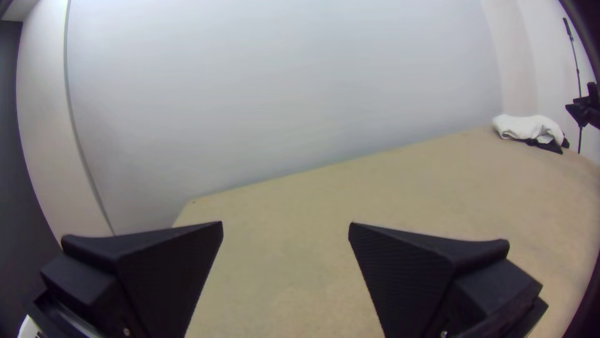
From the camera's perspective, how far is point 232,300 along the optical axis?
0.206 metres

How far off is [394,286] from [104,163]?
0.785 m

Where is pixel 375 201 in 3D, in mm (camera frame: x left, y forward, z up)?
(-147, 325, -46)

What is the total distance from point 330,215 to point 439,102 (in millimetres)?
643

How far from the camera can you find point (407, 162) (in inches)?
16.90

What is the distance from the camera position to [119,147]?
520mm

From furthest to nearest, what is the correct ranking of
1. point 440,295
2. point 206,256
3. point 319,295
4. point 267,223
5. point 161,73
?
point 161,73
point 267,223
point 319,295
point 206,256
point 440,295

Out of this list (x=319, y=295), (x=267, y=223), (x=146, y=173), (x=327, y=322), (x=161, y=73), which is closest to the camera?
(x=327, y=322)

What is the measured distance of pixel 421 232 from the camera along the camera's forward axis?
240 mm

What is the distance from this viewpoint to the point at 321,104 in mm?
560

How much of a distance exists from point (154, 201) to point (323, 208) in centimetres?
53.4

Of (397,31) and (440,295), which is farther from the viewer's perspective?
(397,31)

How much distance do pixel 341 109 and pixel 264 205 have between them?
354mm

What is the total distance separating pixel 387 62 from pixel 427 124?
0.260 m

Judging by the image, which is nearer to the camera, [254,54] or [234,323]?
[234,323]

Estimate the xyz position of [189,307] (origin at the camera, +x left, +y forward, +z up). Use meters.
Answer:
(0.039, 0.070, -0.055)

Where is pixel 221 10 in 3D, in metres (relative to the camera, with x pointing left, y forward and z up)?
(0.169, 0.437, 0.434)

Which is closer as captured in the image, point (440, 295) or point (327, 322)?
point (440, 295)

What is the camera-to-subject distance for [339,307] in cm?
17.6

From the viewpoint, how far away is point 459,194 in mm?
276

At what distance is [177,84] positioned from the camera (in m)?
0.493

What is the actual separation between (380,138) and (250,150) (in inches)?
15.33

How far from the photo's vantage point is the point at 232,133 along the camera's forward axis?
55.8 cm
